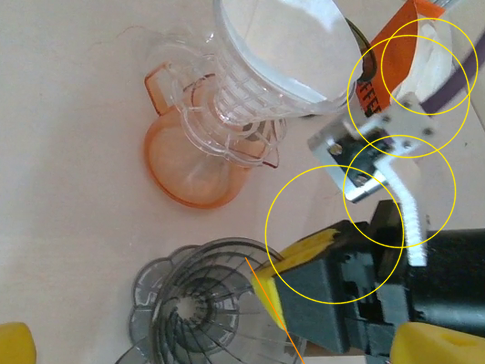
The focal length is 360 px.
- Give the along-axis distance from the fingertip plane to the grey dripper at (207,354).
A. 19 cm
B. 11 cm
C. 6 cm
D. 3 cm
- B.
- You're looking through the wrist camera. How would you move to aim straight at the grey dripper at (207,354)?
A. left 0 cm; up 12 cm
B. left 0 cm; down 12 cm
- B.
